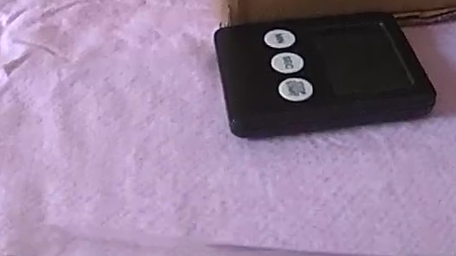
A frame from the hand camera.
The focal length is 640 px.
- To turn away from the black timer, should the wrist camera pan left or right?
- Left.
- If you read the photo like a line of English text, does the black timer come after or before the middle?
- After.
